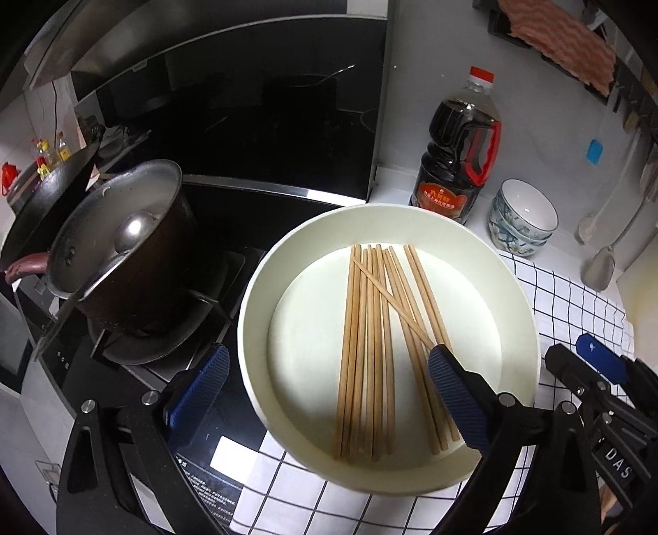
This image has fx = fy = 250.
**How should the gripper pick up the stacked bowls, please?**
Grip them gently by the sides and keep them upright so that they don't slip apart or chip.

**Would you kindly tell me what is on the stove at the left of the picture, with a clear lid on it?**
It is a dark brown cooking pot with a glass lid.

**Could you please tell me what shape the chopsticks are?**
They are long, thin, straight sticks.

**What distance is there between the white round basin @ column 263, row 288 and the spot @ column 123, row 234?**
Roughly 220 millimetres in a straight line.

